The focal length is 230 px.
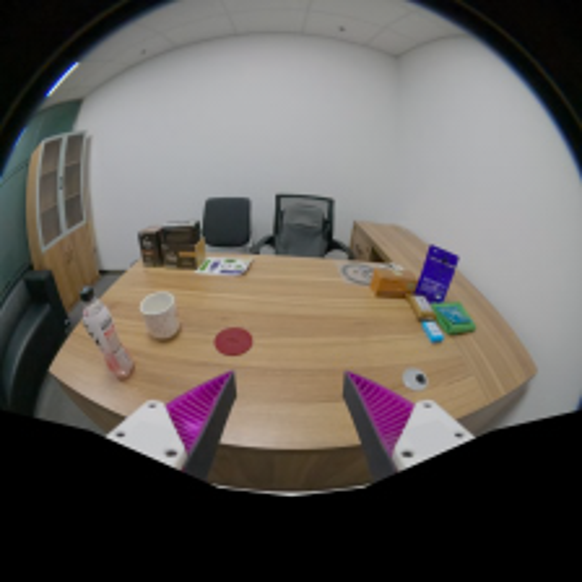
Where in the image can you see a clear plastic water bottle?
[107, 339]

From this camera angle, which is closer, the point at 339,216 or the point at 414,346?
the point at 414,346

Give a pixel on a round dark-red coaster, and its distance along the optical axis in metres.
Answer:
[235,341], 0.503 metres

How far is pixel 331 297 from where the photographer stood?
0.695 m

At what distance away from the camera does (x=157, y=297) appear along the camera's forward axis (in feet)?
1.603

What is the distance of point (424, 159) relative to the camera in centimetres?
122.6

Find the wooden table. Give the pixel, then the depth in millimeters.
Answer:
(313,326), 575 millimeters

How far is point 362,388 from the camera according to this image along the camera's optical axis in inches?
5.05

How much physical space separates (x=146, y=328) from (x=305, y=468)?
541 mm

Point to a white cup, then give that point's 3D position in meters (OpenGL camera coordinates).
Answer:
(162,315), at (-0.280, -0.055, -0.436)

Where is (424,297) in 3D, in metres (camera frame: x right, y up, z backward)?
(0.465, -0.025, -0.695)

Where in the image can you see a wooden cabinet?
(58,196)

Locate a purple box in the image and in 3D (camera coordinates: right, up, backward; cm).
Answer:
(437,268), at (50.5, 7.4, -66.5)

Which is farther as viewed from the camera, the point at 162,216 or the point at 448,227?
the point at 162,216

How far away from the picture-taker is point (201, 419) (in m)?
0.095

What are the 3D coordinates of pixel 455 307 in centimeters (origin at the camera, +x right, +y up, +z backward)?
(57.5, -6.2, -63.8)

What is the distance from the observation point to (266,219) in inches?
75.86

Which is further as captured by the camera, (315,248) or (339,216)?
(339,216)

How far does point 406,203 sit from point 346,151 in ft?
2.176

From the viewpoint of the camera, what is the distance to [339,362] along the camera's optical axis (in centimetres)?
47.4

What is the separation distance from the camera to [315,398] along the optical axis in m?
0.393

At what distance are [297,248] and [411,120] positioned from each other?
57.76 inches

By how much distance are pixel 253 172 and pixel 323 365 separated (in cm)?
172.6
